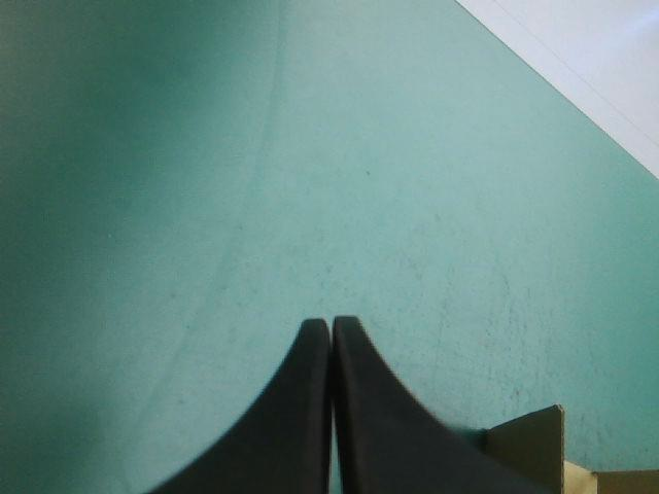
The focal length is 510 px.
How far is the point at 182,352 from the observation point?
258 millimetres

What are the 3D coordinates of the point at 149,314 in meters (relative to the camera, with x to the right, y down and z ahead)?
(-0.088, 0.047, 0.256)

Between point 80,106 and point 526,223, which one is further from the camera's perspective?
point 526,223

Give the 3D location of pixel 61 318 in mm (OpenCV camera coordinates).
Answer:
(-120, 44, 234)

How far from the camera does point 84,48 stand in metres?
0.290

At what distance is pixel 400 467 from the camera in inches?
2.46

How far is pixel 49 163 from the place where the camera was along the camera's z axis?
25.7 centimetres

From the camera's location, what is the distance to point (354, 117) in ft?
1.196

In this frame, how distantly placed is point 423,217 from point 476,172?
7.7cm

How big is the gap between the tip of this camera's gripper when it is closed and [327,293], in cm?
18.0

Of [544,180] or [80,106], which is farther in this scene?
[544,180]

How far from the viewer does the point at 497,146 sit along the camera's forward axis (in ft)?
1.415

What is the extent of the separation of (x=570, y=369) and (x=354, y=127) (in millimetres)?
233

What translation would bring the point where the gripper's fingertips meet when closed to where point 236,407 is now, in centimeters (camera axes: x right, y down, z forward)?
(-4.7, 6.3, 14.0)

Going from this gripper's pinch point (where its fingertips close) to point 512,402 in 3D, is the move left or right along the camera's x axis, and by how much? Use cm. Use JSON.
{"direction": "right", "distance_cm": 11.7}

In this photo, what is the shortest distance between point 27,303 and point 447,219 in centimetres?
26.2

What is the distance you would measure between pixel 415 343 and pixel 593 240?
9.25 inches

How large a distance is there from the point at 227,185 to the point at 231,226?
2.7 cm

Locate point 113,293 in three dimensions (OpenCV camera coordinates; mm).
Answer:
(-103, 35, 250)

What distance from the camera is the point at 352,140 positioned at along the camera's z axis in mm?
355

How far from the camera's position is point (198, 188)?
0.296 m

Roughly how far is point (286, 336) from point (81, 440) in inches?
4.38

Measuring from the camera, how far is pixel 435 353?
1.033 feet

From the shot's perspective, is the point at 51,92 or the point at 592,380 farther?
the point at 592,380

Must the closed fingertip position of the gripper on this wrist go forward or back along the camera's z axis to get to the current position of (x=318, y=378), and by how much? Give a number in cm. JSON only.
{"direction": "back", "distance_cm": 3.1}
